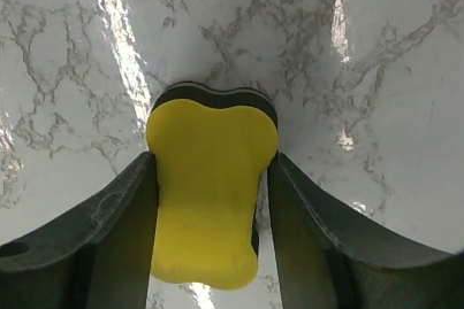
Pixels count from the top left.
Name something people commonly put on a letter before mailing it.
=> A postage stamp
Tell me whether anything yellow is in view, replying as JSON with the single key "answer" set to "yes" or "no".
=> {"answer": "yes"}
How far is the soft yellow eraser at pixel x=207, y=208 from where the picture was taken in inches? A rough figure will do. Leave out the unit.
=> 6
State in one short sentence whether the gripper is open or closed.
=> The gripper is closed around an object.
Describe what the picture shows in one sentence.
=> Two dark gripper fingers hold a yellow and black object with a wavy outline over a glossy, pale marble-patterned surface.
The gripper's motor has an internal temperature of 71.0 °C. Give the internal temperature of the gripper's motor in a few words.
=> 71.0 °C
